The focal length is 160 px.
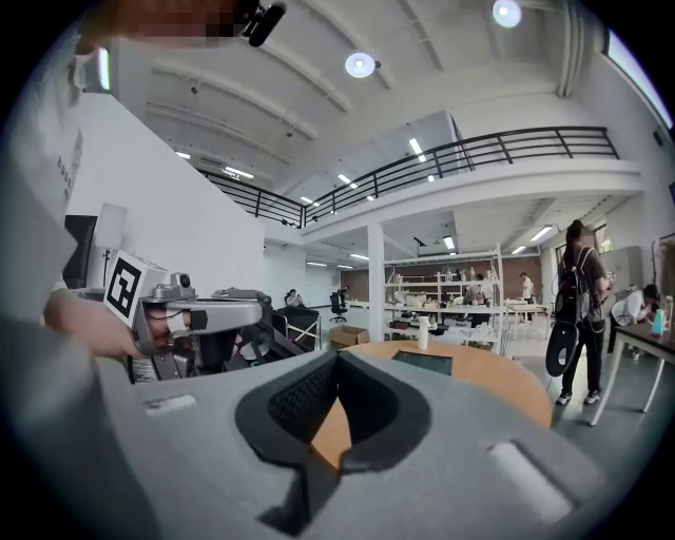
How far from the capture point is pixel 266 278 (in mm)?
4715

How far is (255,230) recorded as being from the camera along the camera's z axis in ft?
7.01

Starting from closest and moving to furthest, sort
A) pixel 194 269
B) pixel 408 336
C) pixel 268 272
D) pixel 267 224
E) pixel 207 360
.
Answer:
pixel 207 360 < pixel 194 269 < pixel 408 336 < pixel 267 224 < pixel 268 272

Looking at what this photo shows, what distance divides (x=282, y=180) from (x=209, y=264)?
5.51 meters

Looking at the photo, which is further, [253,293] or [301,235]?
[301,235]

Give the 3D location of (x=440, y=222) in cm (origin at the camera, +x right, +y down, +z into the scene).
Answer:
(232.7, -110.7, 322.7)

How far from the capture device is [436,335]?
223.0 centimetres

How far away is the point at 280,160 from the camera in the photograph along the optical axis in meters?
5.18

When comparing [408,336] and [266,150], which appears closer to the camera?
[408,336]

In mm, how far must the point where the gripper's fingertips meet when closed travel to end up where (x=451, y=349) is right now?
1051

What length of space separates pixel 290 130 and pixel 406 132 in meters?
3.53

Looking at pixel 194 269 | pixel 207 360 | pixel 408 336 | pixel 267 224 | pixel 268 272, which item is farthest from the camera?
pixel 268 272

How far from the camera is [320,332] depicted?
1869 mm

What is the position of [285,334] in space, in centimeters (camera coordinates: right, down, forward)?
(-54.2, 65.4, 149.4)

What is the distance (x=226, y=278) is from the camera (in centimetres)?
165.7

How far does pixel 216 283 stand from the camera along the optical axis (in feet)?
5.05

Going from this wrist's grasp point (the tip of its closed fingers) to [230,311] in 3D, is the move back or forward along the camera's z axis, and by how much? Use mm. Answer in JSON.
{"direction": "forward", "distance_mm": 33}

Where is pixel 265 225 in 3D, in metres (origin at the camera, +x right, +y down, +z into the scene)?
(-1.837, -1.117, 3.674)

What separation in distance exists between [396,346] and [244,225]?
7.399 feet

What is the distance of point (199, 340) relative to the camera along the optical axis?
0.479 feet

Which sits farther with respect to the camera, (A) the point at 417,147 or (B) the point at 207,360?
(A) the point at 417,147

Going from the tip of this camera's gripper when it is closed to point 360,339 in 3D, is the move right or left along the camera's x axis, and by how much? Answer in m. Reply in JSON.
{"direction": "right", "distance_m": 0.365}

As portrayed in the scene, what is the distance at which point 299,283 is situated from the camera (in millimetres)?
5534

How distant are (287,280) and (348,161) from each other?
477.3 cm

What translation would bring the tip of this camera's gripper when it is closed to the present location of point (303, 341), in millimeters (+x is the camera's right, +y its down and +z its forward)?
(-393, 741, 1559)

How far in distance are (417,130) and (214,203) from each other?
5375 millimetres

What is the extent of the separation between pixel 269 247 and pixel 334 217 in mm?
2570
